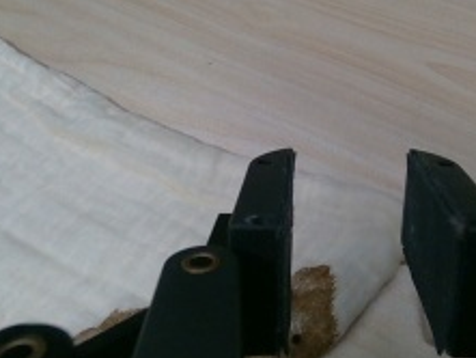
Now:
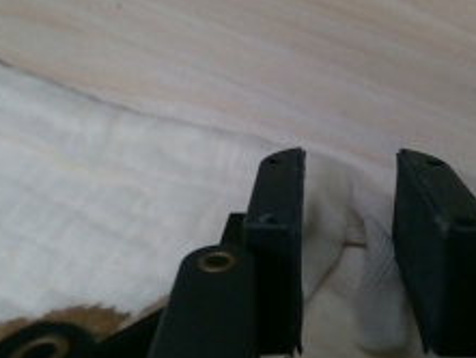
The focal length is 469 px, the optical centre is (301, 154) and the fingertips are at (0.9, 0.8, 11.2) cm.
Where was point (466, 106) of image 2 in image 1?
out of view
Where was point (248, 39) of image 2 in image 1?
[316, 97]
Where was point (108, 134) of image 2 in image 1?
[214, 170]
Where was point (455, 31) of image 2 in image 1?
out of view
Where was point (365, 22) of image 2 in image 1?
[408, 88]
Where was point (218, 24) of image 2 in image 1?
[292, 83]
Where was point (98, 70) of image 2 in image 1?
[196, 115]
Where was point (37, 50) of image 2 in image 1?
[150, 99]
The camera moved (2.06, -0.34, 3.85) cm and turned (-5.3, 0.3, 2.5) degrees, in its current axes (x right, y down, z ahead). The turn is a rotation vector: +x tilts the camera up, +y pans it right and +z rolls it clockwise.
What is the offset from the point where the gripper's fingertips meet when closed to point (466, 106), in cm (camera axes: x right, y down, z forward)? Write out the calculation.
Same point in image 1: out of view, so can't triangulate
Estimated depth ≈ 12.7 cm
Right of the camera = (x − centre x) × depth ÷ focal length = (466 − 301) × 12.7 ÷ 469 = 4.5 cm
Down from the camera = (y − centre y) × depth ÷ focal length = (106 − 154) × 12.7 ÷ 469 = -1.3 cm
From the fingertips = (right, down, depth) − fingertips = (4.5, -1.3, 12.7) − (0.9, 0.8, 11.2) = (3.6, -2.1, 1.5) cm
If I closed now, would that point be between the fingertips? no
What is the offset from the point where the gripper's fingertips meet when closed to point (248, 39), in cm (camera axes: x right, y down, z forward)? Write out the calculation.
Same point in image 1: (316, 97)
Lens distortion: small
Without the rotation = (316, 97) rotated by (5.3, -0.3, -2.5) degrees = (310, 52)
Disparity in x = 310 − 248 = 62 px
Pixels from centre = 310 − 301 = 9 px
Depth = (focal length × move right − pixels from centre × move ahead) ÷ disparity = (469 × 2.06 − 9 × 3.85) ÷ 62 = (966.14 − 34.65) ÷ 62 = 931.49 ÷ 62 = 15.0 cm
Right of the camera = (x − centre x) × depth ÷ focal length = (248 − 301) × 15.0 ÷ 469 = -1.7 cm
Down from the camera = (y − centre y) × depth ÷ focal length = (39 − 154) × 15.0 ÷ 469 = -3.7 cm
From the fingertips = (right, down, depth) − fingertips = (-1.7, -3.7, 15.0) − (0.9, 0.8, 11.2) = (-2.6, -4.5, 3.8) cm
If I closed now, would that point be between the fingertips? no
